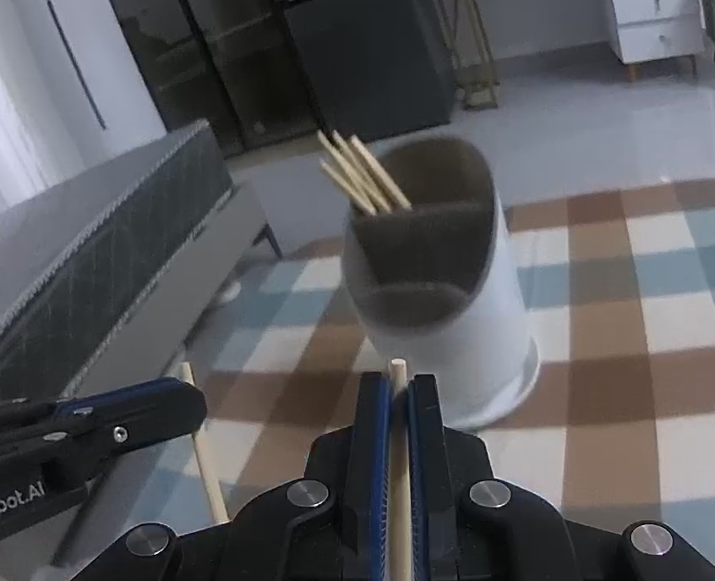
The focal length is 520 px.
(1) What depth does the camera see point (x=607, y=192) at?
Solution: 52.6 centimetres, roughly.
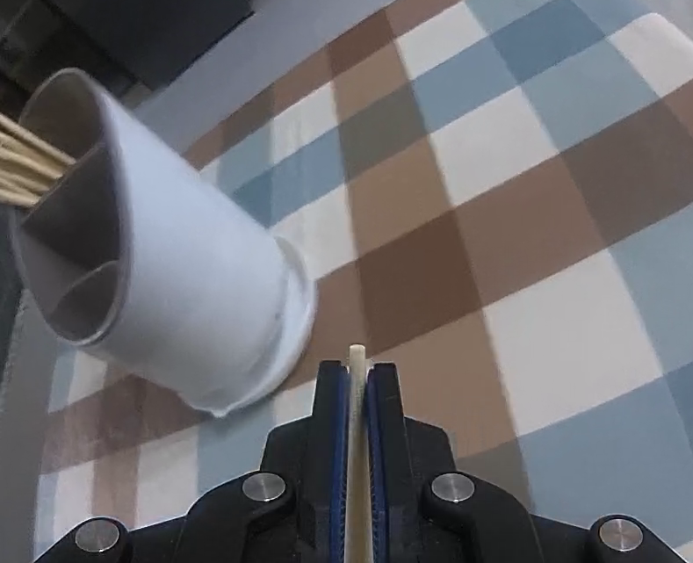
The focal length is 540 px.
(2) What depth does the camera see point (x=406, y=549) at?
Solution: 7.0 centimetres, roughly.
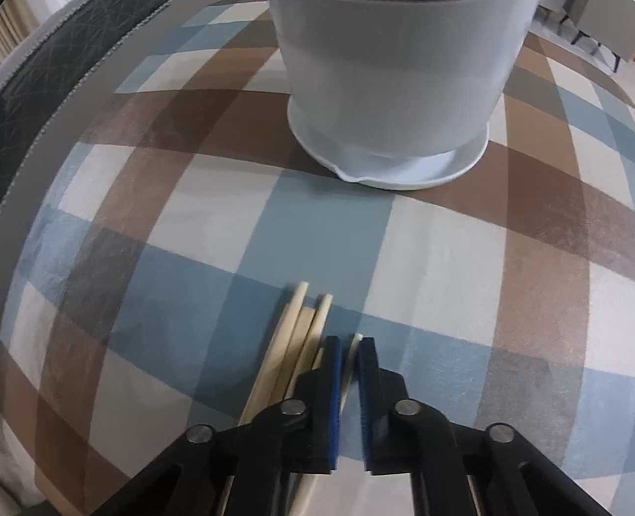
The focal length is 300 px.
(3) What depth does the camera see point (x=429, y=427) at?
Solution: 6.5 centimetres, roughly.
